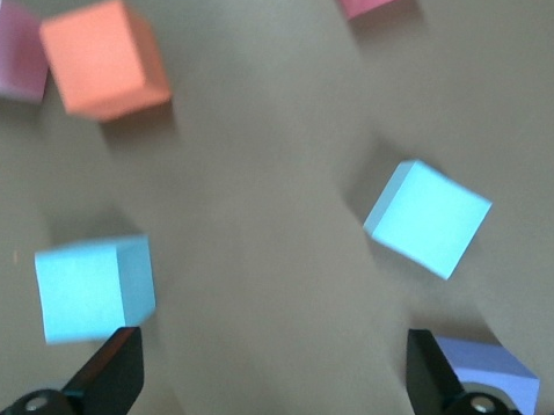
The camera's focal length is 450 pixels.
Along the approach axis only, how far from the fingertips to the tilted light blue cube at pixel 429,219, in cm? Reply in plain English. Ignoring sideways offset, the tilted light blue cube at pixel 429,219 is ahead of the fingertips along the tool axis by 14.5 centimetres.
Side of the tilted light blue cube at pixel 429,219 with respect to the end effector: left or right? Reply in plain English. Horizontally, the tilted light blue cube at pixel 429,219 is offset from the gripper to the right.
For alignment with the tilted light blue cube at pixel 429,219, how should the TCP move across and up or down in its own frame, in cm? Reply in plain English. To center the tilted light blue cube at pixel 429,219 on the tool axis, the gripper moves 9.7 centimetres to the right and 2.6 centimetres up.
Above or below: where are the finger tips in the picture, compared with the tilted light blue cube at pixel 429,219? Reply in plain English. The finger tips appear below the tilted light blue cube at pixel 429,219 in the picture.
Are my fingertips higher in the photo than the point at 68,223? No.
